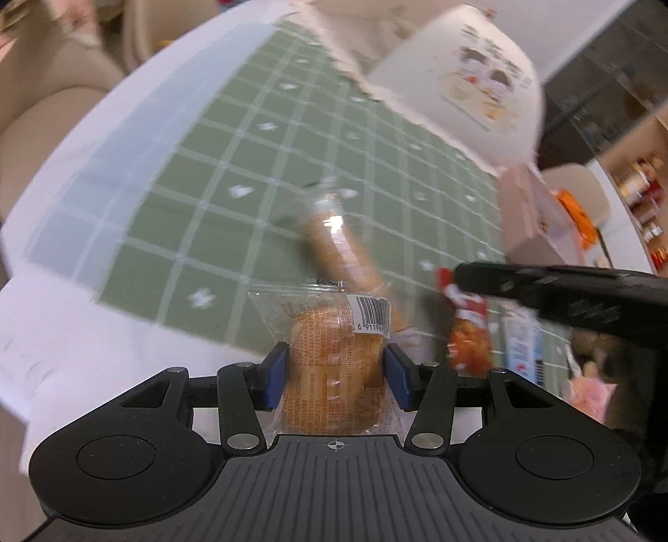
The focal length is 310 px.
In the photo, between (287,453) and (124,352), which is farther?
(124,352)

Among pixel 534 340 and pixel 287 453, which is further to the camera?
pixel 534 340

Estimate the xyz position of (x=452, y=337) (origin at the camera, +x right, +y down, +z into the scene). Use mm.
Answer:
(106, 56, 264)

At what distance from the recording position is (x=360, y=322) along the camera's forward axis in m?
0.139

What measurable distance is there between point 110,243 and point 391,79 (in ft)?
1.503

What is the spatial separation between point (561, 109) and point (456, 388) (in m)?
2.121

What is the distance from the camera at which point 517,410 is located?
6.6cm

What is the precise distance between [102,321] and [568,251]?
695 mm

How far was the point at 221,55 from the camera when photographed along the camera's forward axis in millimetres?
315

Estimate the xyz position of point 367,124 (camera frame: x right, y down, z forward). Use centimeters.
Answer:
(4.3, -19.8, 37.5)

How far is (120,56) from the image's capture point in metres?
0.558

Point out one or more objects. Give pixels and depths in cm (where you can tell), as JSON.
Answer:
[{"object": "clear wrapper", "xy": [334, 355]}, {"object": "cardboard box", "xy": [530, 221], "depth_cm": 37.1}]

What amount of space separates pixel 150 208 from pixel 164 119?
0.107 metres

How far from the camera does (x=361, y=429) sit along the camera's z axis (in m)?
0.119

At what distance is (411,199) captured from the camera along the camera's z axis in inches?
13.56

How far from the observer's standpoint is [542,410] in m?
0.063

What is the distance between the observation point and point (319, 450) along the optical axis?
5.8cm

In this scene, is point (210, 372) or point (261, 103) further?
point (261, 103)
